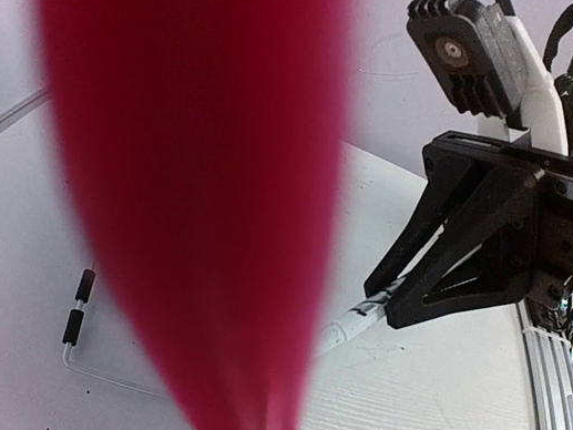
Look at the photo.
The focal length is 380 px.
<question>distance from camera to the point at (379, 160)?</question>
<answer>I'd say 517 millimeters.</answer>
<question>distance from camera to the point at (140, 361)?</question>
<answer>I'd say 239 millimeters.</answer>
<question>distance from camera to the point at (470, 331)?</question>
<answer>I'd say 360 millimeters.</answer>
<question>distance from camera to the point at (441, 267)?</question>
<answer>I'd say 147 millimeters.</answer>
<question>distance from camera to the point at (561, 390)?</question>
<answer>I'd say 338 millimeters.</answer>
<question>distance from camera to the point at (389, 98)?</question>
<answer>I'd say 515 millimeters.</answer>
